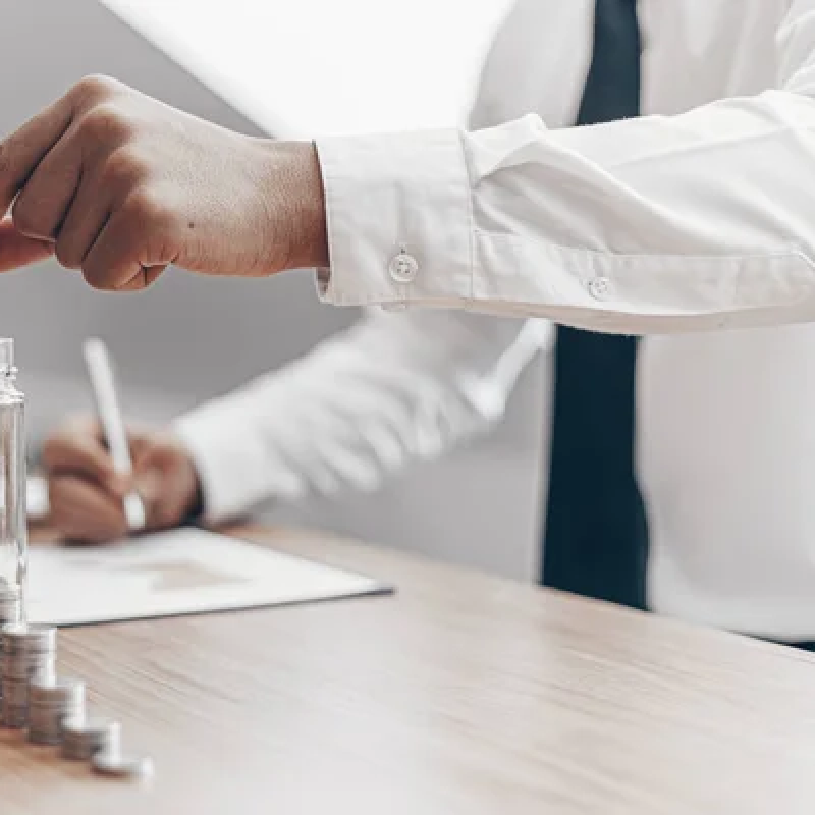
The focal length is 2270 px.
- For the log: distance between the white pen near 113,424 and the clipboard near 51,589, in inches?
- 8.1 in.
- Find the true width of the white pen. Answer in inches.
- 0.4 in.
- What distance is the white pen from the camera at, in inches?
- 46.4 in.
